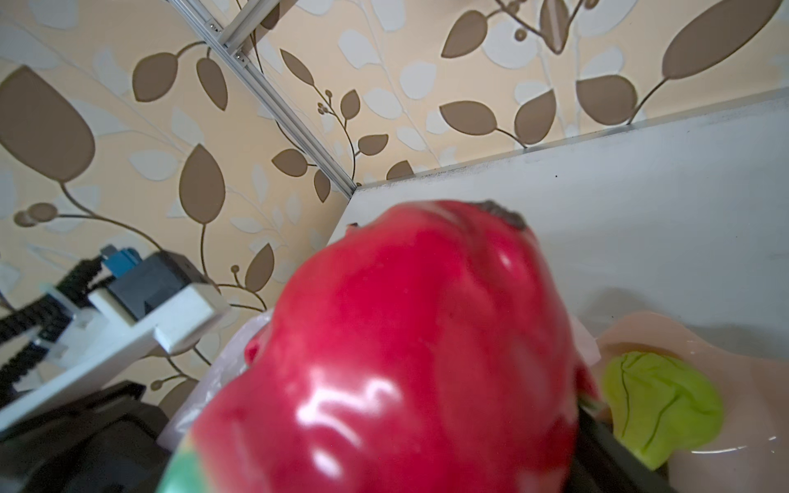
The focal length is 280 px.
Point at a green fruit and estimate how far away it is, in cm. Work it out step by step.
Position in the image: (664, 399)
Edges: (613, 424), (706, 377)
Apparent size = √((706 − 613)² + (424 − 377)²) = 104 px
True size ≈ 6.9 cm
Depth = focal length × true size / apparent size = 280 × 6.9 / 104 = 18.6 cm
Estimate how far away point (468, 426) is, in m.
0.050
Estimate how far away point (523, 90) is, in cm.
46.1
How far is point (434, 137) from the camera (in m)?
0.588
